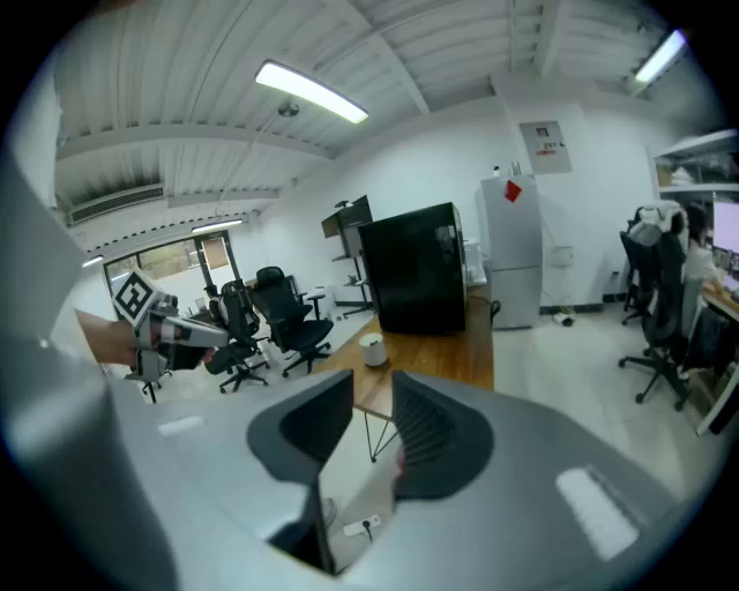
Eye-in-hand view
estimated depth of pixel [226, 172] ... 201 centimetres
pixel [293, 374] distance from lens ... 171 centimetres
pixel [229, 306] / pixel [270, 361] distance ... 91 centimetres
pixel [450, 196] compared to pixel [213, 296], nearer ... Pixel [450, 196]
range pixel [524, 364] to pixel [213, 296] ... 389 centimetres
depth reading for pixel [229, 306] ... 163 centimetres
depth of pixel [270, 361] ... 202 centimetres
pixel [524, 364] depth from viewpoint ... 107 centimetres
